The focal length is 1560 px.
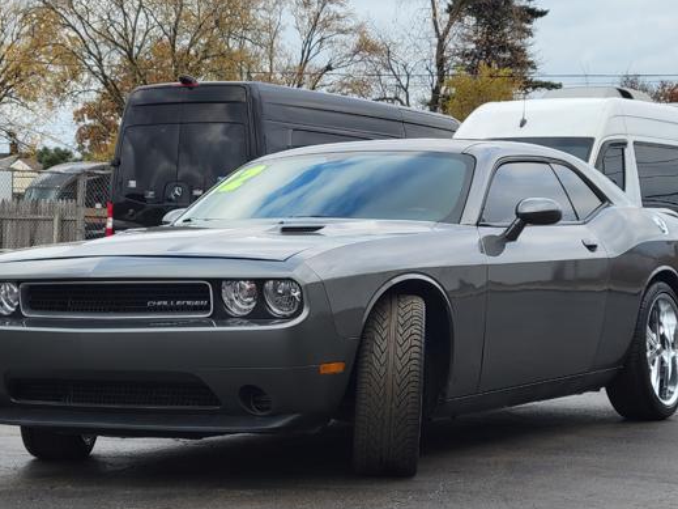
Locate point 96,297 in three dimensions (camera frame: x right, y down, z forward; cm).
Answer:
(-97, 17, 622)

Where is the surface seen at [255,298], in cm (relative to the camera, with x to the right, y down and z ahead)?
(-32, 17, 602)

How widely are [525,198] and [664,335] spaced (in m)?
1.46

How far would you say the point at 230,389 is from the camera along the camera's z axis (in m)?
5.99

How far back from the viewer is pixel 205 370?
19.6ft

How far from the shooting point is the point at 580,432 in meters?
8.19

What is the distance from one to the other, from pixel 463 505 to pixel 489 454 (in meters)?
1.39

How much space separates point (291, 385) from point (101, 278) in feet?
2.90

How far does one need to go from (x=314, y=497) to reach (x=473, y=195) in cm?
193

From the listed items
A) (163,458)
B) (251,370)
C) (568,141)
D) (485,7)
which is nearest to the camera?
(251,370)

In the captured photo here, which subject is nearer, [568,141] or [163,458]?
[163,458]

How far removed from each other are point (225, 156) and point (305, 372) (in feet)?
36.8

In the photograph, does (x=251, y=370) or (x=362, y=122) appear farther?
(x=362, y=122)

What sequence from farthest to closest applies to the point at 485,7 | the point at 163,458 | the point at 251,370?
1. the point at 485,7
2. the point at 163,458
3. the point at 251,370

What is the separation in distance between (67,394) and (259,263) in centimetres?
100

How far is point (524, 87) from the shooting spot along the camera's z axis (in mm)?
73684

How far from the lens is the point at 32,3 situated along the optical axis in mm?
57297

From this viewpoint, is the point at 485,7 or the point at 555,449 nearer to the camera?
the point at 555,449

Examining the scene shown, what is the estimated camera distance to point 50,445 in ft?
23.2

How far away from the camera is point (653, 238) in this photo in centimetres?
863

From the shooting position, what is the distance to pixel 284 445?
755cm

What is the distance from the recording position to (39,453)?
23.4 ft

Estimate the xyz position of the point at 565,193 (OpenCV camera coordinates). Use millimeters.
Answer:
(1193, -324, 8245)
